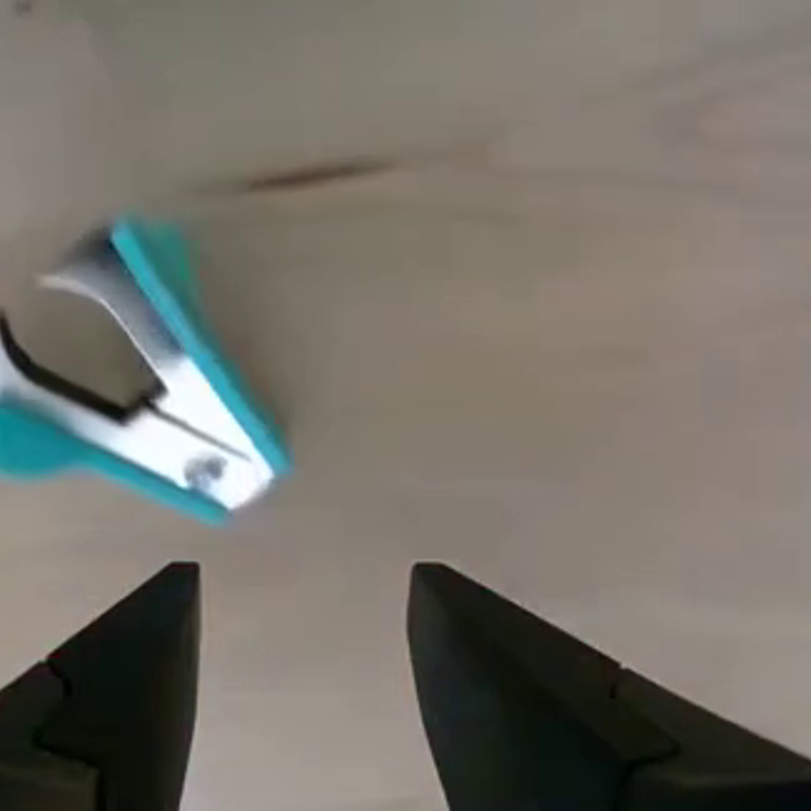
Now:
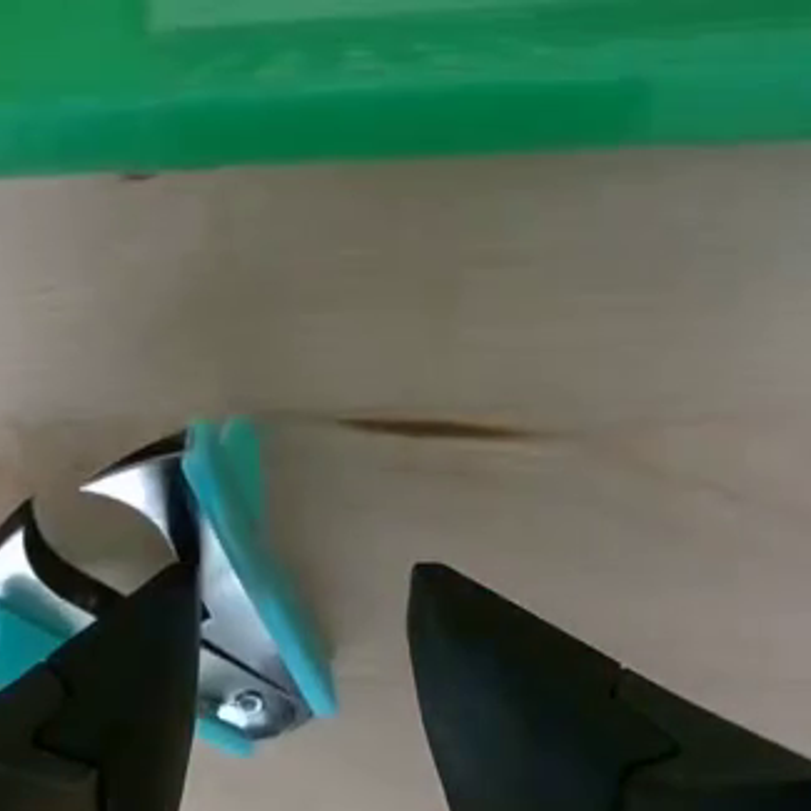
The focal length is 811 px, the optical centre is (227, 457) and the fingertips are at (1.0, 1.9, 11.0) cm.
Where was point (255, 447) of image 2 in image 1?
[176, 234]
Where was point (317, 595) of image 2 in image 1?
[259, 365]
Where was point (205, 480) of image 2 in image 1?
[141, 267]
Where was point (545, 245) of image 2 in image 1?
out of view
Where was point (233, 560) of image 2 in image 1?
[183, 341]
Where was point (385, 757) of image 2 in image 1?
[346, 509]
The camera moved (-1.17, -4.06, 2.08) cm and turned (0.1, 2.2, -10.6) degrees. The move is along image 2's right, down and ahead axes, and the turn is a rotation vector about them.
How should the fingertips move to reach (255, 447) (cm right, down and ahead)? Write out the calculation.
In image 1: (176, 234)
Lens distortion: small
Corrected for the turn = (176, 234) rotated by (-0.1, -2.2, 10.6) degrees = (187, 227)
Disparity in y = 227 - 447 = -220 px
Pixels from centre = 227 - 457 = -230 px
Depth = (focal length * move down - pixels from centre * move ahead) / disparity = (811 * (-4.06) - (-230) * 2.08) / (-220) = (-3292.66 - (-478.4)) / (-220) = -2814.26 / (-220) = 12.8 cm
Right of the camera = (x - centre x) * depth / focal length = (255 - 227) * 12.8 / 811 = 0.4 cm
Down from the camera = (y - centre y) * depth / focal length = (447 - 457) * 12.8 / 811 = -0.2 cm
Offset = (right, down, depth) - fingertips = (0.4, -0.2, 12.8) - (1.0, 1.9, 11.0) = (-0.6, -2.1, 1.8) cm
If I closed now, would that point be between the fingertips? no
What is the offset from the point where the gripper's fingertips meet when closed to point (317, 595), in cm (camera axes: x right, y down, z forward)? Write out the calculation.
In image 1: (259, 365)
Lens distortion: small
Corrected for the turn = (259, 365) rotated by (-0.1, -2.2, 10.6) degrees = (244, 371)
Disparity in y = 371 - 595 = -224 px
Pixels from centre = 371 - 457 = -86 px
Depth = (focal length * move down - pixels from centre * move ahead) / disparity = (811 * (-4.06) - (-86) * 2.08) / (-224) = (-3292.66 - (-178.88)) / (-224) = -3113.78 / (-224) = 13.9 cm
Right of the camera = (x - centre x) * depth / focal length = (317 - 227) * 13.9 / 811 = 1.5 cm
Down from the camera = (y - centre y) * depth / focal length = (595 - 457) * 13.9 / 811 = 2.4 cm
Offset = (right, down, depth) - fingertips = (1.5, 2.4, 13.9) - (1.0, 1.9, 11.0) = (0.5, 0.5, 2.9) cm
If I closed now, would that point be between the fingertips? no
